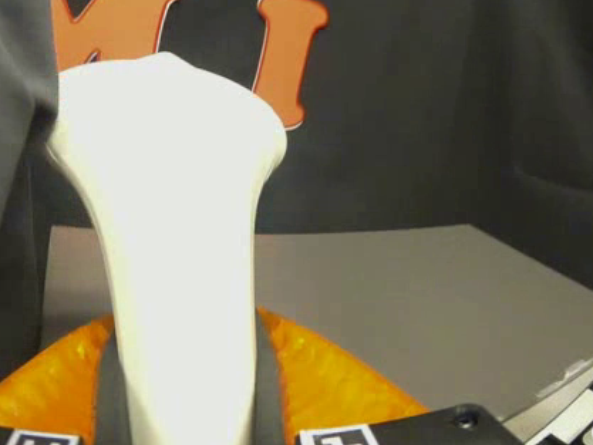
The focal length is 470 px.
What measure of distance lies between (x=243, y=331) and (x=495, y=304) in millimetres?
379

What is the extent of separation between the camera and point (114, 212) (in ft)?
0.407

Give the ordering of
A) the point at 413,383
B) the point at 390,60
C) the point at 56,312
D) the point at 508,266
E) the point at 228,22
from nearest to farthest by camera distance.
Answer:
the point at 56,312 → the point at 413,383 → the point at 508,266 → the point at 228,22 → the point at 390,60

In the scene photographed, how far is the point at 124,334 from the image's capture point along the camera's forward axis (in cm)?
11.4

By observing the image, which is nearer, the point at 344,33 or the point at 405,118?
the point at 344,33

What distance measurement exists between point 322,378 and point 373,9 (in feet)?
3.405

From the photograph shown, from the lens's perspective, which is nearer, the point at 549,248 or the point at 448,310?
the point at 448,310

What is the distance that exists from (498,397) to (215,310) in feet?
0.890

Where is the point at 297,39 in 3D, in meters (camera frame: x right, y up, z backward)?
(0.015, 0.428, -0.892)

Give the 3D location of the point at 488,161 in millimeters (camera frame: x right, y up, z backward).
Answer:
(550, 168, -1237)

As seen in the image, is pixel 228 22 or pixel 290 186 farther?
pixel 290 186

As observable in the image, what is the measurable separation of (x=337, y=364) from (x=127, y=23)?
793 millimetres

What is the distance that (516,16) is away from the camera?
107.3 centimetres

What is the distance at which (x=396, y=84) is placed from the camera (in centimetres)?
108.0

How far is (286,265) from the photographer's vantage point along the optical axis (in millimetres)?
445

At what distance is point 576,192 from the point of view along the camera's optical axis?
3.474 feet

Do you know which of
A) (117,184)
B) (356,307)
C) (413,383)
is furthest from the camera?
(356,307)

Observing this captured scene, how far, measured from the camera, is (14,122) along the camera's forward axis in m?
0.133

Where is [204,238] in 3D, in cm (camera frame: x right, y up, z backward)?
(-2.5, -0.5, -12.6)

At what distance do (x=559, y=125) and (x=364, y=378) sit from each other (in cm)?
121.6

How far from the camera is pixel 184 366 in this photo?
0.108 metres

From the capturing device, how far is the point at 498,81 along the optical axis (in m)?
1.162

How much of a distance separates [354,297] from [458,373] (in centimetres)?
12.8
